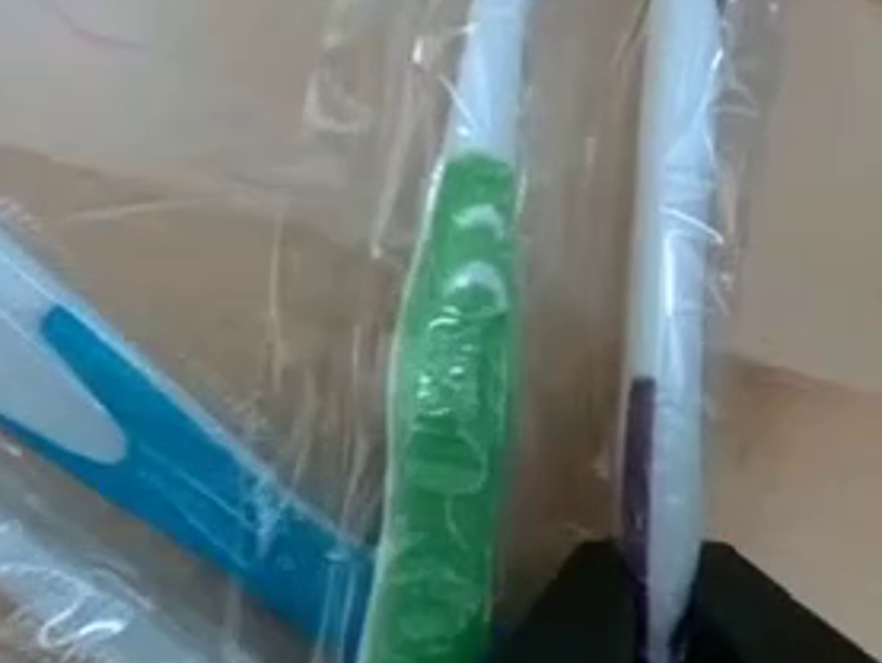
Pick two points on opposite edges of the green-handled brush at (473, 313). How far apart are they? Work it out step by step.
Actual span ~ 1.1 cm
Opposite edges: (401, 304), (518, 319)
Span in pixels = sqrt((518 - 401)**2 + (319 - 304)**2) = 118 px
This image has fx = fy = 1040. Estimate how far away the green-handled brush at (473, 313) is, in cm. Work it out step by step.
Distance from the camera = focal length * actual span / span in pixels = 1040 * 1.1 / 118 = 9.7 cm
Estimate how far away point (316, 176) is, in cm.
9.8
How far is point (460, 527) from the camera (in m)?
0.093
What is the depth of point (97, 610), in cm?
9.1
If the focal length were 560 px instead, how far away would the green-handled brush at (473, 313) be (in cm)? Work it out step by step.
Distance from the camera = focal length * actual span / span in pixels = 560 * 1.1 / 118 = 5.2 cm
